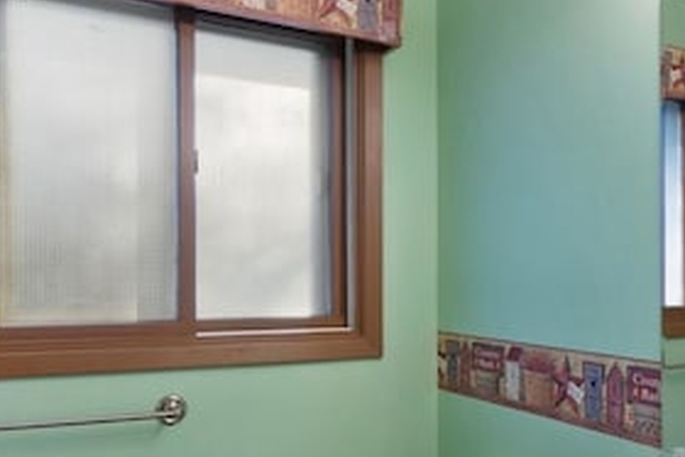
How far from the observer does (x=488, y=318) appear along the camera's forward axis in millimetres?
1817

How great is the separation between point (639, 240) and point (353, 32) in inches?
37.8

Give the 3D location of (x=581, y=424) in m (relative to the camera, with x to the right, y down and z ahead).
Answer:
(0.52, 0.43, 1.47)

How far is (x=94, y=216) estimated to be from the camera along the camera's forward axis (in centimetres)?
185

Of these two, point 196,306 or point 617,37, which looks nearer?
point 617,37

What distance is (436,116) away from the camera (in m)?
2.08

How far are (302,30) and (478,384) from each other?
1063 millimetres

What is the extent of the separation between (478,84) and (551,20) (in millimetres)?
326

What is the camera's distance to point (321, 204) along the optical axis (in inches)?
81.5

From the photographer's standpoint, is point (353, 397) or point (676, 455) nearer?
point (676, 455)

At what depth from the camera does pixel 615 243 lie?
4.54 ft

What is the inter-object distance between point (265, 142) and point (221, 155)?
13 cm

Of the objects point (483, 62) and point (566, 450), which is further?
point (483, 62)

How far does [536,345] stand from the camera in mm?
1613

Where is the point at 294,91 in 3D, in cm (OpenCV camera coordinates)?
(-11, -38, 205)

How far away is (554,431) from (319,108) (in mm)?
1100

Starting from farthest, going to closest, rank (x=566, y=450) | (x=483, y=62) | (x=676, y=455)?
(x=483, y=62) → (x=566, y=450) → (x=676, y=455)

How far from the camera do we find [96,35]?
1.87 m

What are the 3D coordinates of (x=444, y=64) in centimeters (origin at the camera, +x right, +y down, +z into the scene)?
(31, -48, 204)

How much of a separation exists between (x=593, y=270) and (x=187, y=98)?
3.60 feet

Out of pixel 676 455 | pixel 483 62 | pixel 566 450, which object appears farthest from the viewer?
pixel 483 62

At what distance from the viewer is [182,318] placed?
73.8 inches

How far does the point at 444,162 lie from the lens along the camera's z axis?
204 centimetres
